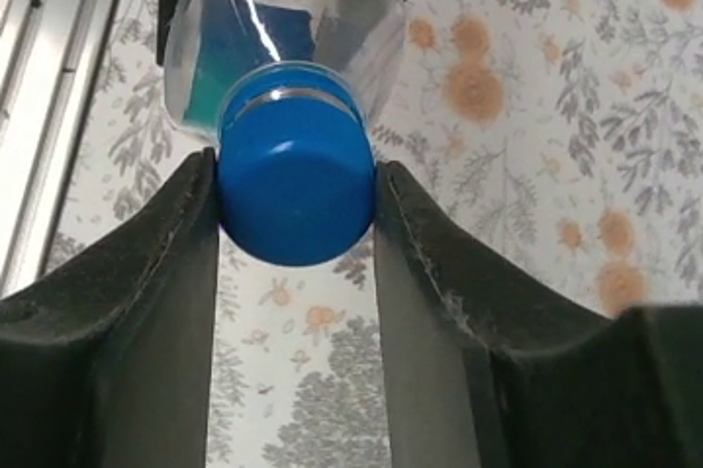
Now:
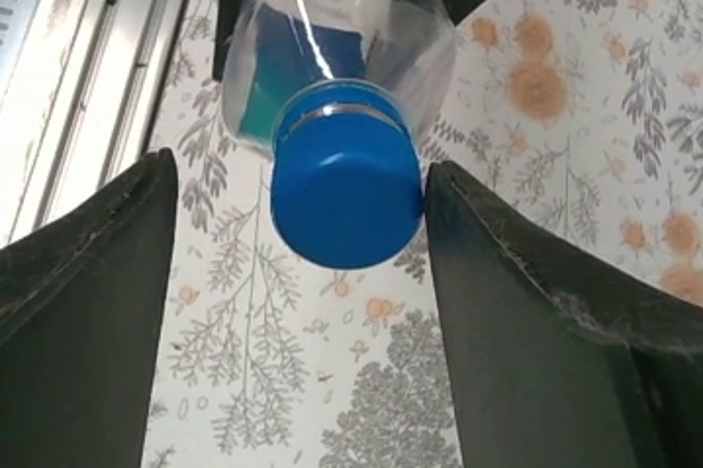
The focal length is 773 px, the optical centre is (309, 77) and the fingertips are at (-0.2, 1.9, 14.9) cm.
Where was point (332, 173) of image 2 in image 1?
[282, 162]
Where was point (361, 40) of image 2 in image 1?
[309, 18]
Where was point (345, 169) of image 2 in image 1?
[295, 158]
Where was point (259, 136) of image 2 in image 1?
[204, 123]
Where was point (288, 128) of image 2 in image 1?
[233, 115]
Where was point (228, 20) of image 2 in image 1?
[168, 1]
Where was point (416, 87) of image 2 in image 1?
[366, 69]
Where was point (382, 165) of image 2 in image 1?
[334, 154]
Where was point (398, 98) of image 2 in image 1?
[349, 80]
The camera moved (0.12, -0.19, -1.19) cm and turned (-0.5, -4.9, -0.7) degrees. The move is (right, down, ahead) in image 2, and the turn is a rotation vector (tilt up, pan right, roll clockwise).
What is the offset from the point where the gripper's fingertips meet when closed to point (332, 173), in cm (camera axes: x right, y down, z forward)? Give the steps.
In image 1: (282, 162)
Lens distortion: too large to triangulate
Depth ~ 14.5 cm
Right of the camera = (x - centre x) * depth / focal length = (332 - 309) * 14.5 / 773 = 0.4 cm
Down from the camera = (y - centre y) * depth / focal length = (173 - 77) * 14.5 / 773 = 1.8 cm
From the fingertips = (right, down, depth) - fingertips = (0.4, 1.8, 14.5) - (-0.2, 1.9, 14.9) = (0.6, -0.1, -0.4) cm
If I closed now, would that point be between the fingertips? yes
